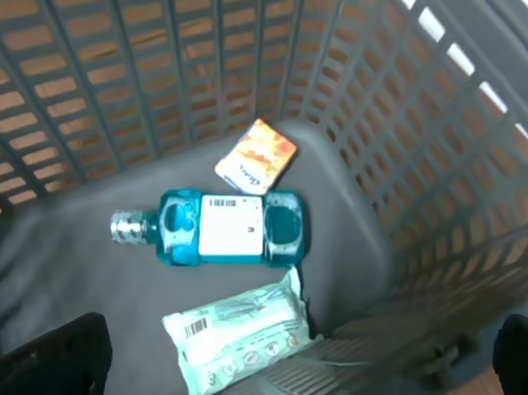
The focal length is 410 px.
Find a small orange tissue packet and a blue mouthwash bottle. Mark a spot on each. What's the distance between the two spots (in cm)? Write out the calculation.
Small orange tissue packet: pixel (250, 168), depth: about 41.5 cm
Blue mouthwash bottle: pixel (209, 229), depth: about 37.4 cm
Gap across the image: about 6.6 cm
Depth gap = 41.5 - 37.4 = 4.1 cm
Distance = sqrt(gap across the image^2 + depth gap^2) = sqrt(6.6^2 + 4.1^2) = 7.8 cm
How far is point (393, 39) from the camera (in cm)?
32.2
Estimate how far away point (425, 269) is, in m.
0.371
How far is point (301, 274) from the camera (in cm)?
40.6
